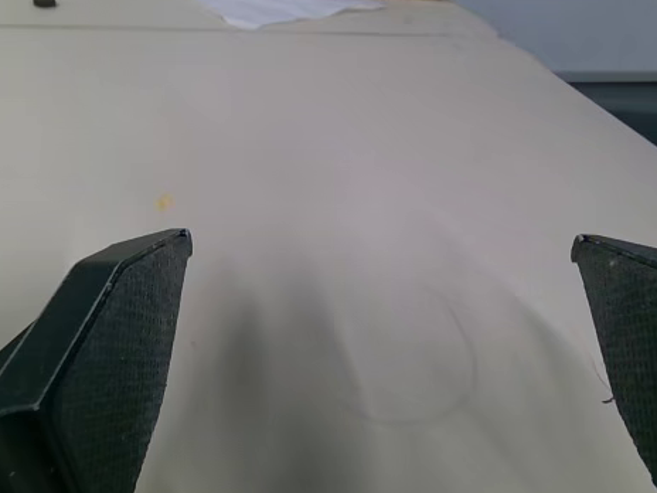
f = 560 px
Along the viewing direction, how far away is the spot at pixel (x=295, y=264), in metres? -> 0.167
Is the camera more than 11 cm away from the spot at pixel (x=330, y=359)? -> Yes.
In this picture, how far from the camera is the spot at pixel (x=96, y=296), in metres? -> 0.070
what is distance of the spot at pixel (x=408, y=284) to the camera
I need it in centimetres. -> 17.0
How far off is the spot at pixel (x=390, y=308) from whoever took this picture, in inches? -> 6.3
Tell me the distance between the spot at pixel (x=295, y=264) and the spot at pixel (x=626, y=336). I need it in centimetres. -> 9.9
